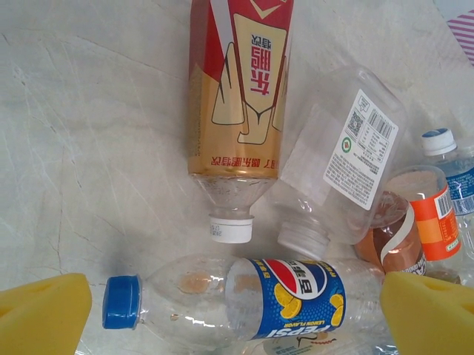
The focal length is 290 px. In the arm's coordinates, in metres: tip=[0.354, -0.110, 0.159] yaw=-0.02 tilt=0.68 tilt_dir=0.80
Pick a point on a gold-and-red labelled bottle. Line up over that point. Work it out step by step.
Gold-and-red labelled bottle: at (237, 97)
Where the gripper would land: (143, 230)
Offset right in the image ~ 0.041 m
Offset up in the image ~ 0.087 m
Image right, in the arm's axes = (cos(yaw), sin(yaw)) = (cos(-0.02), sin(-0.02)) = (1.000, -0.020)
Image up, in the arm's axes = (-sin(yaw), cos(yaw)) = (0.020, 1.000)
Move = offset right * image right + offset up * image up = 0.041 * (1.000, -0.020) + 0.087 * (0.020, 1.000) = (0.043, 0.086) m
Goal = tip + move = (0.354, -0.110) + (0.043, 0.086) = (0.397, -0.024) m
Distance to move = sqrt(0.043**2 + 0.086**2) = 0.096 m
Lined up before the move (within 0.02 m)? 0.096 >= 0.02, so no
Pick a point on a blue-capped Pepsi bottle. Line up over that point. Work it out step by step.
Blue-capped Pepsi bottle: at (296, 296)
Where the gripper would land: (143, 230)
Offset right in the image ~ 0.092 m
Offset up in the image ~ -0.046 m
Image right, in the arm's axes = (cos(yaw), sin(yaw)) = (cos(-0.02), sin(-0.02)) = (1.000, -0.020)
Image up, in the arm's axes = (-sin(yaw), cos(yaw)) = (0.020, 1.000)
Move = offset right * image right + offset up * image up = 0.092 * (1.000, -0.020) + (-0.046) * (0.020, 1.000) = (0.091, -0.048) m
Goal = tip + move = (0.354, -0.110) + (0.091, -0.048) = (0.445, -0.158) m
Distance to move = sqrt(0.091**2 + (-0.048)**2) = 0.103 m
Lined up before the move (within 0.02 m)? 0.103 >= 0.02, so no
